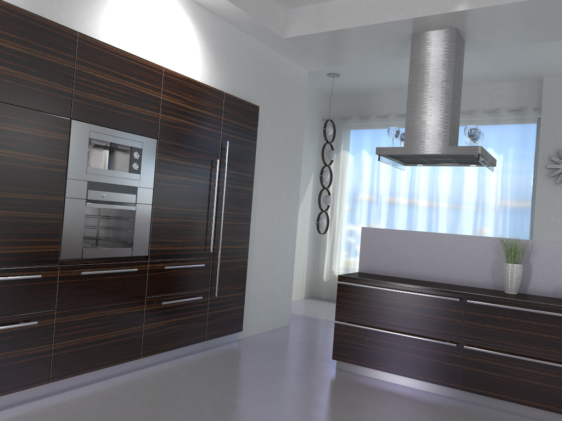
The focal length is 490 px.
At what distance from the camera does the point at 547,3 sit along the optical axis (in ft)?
12.7

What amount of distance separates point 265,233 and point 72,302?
98.9 inches

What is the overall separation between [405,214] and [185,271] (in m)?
4.25

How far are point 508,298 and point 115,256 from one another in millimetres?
2979

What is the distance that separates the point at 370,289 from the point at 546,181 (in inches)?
148

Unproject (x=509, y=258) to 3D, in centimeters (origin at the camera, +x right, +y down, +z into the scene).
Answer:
(186, 39, 397)

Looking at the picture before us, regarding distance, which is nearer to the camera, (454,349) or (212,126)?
(454,349)

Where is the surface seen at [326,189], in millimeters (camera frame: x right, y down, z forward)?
(682, -314, 7238)

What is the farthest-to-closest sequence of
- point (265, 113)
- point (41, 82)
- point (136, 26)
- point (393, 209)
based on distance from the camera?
point (393, 209) > point (265, 113) > point (136, 26) > point (41, 82)

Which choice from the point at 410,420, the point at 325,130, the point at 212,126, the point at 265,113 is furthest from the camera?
the point at 325,130

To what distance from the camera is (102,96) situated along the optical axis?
3.52 metres

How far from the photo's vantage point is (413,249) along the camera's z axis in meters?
4.52

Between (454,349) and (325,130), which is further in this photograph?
(325,130)

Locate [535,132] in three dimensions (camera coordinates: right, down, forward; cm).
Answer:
(350, -107, 669)

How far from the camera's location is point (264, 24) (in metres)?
4.77

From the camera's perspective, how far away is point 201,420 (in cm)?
312

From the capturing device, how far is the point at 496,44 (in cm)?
482

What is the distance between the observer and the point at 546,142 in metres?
6.53

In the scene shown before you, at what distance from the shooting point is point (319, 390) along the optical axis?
3.82 meters

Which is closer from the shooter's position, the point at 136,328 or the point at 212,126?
the point at 136,328

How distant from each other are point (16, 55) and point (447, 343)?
3641 mm

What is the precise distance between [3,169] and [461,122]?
6.18m

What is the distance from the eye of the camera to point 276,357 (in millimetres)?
4645
